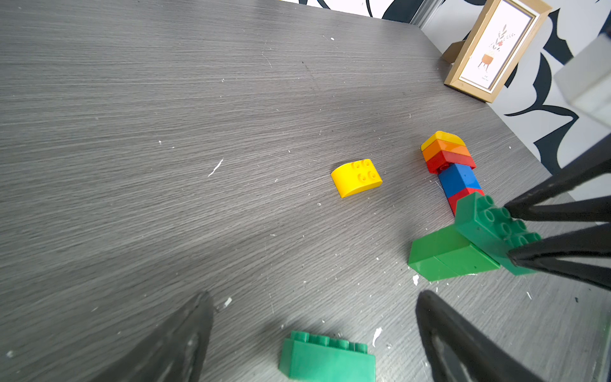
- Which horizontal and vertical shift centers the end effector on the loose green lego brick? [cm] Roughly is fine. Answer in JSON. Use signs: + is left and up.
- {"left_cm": -1, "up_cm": -8}
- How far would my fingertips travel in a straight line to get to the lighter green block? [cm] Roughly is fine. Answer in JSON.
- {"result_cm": 16}
